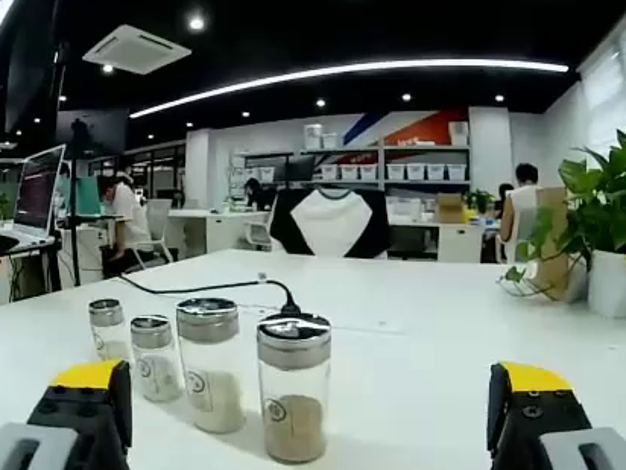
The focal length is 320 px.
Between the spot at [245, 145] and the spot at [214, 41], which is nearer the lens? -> the spot at [214, 41]
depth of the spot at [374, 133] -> approx. 5.13 meters
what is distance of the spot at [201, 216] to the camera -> approx. 3.63 meters
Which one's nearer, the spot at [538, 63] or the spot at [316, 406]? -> the spot at [316, 406]
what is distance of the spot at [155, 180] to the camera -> approx. 5.45 meters
